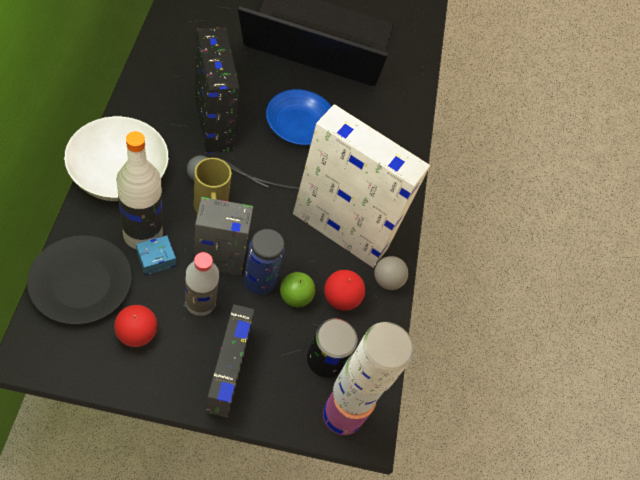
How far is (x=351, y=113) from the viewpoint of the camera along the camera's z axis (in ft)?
5.409

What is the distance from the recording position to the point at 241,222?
1262mm

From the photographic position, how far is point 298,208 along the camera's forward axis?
1.455m

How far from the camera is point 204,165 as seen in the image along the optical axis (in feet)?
4.552

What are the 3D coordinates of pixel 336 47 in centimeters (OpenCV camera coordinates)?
(3.6, -41.4, 153.1)

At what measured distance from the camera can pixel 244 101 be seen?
5.288ft

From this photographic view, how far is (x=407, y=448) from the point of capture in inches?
81.91

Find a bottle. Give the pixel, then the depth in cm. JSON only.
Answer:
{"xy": [201, 285], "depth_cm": 123.2}

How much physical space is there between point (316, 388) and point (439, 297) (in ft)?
3.710

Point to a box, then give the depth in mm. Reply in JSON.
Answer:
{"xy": [357, 185], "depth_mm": 1288}

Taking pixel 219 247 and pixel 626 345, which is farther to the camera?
pixel 626 345

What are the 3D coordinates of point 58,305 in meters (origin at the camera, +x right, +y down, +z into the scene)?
(-0.474, 0.119, 1.288)

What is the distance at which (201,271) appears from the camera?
3.987 ft

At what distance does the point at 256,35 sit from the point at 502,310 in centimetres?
127.9

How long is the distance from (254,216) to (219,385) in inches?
15.93

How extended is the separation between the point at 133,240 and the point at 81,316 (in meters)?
0.172

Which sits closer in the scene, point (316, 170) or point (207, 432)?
point (207, 432)

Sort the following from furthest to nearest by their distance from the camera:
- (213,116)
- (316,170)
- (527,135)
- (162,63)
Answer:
1. (527,135)
2. (162,63)
3. (213,116)
4. (316,170)

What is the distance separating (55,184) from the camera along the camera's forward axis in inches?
70.77
